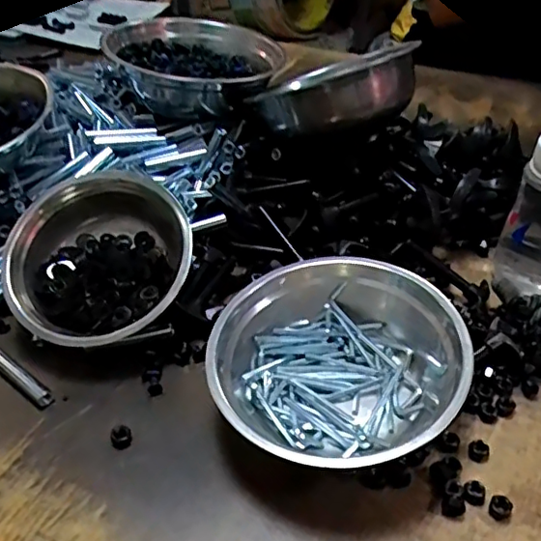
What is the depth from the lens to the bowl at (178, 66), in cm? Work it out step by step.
Opposite edges: (100, 42), (285, 62)
Actual span parallel to the image plane: about 26.6 cm
Span in the image = sqrt((285 - 100)^2 + (62 - 42)^2) = 186 px
Focal length: about 580 px
Depth = focal length * actual span / span in the image = 580 * 26.6 / 186 = 82.9 cm
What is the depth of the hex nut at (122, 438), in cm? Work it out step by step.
Opposite edges: (121, 424), (121, 450)
Actual span parallel to the image plane: about 2.2 cm
Span in the image = 450 - 424 = 26 px
Depth = focal length * actual span / span in the image = 580 * 2.2 / 26 = 49.1 cm
